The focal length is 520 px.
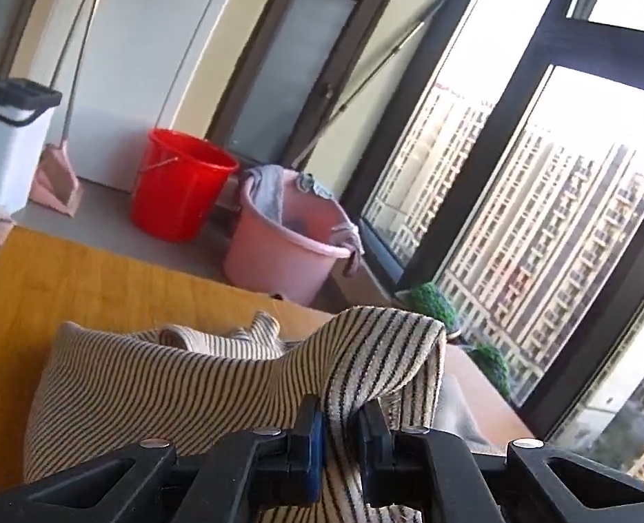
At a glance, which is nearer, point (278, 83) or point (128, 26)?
point (128, 26)

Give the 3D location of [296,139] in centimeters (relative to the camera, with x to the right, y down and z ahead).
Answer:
(-10.4, -49.9, 206.3)

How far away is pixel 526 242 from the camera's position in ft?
4.338

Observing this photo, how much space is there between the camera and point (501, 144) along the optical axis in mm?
1468

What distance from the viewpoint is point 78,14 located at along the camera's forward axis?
1.444 meters

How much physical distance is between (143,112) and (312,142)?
68.8cm

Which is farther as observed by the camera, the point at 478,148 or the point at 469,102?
the point at 469,102

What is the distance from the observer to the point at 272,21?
1.828 meters

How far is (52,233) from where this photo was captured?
142.3 centimetres

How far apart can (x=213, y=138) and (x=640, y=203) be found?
5.075ft

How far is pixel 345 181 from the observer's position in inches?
86.58

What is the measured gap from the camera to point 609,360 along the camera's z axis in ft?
3.147

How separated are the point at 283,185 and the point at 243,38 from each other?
60.3 centimetres

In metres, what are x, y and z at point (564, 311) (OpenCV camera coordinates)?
(0.585, 0.116, 1.141)

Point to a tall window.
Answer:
(610, 214)

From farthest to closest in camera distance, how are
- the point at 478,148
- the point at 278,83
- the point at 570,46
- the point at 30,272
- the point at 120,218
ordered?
the point at 278,83
the point at 120,218
the point at 478,148
the point at 570,46
the point at 30,272

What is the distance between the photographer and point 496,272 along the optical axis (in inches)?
54.93
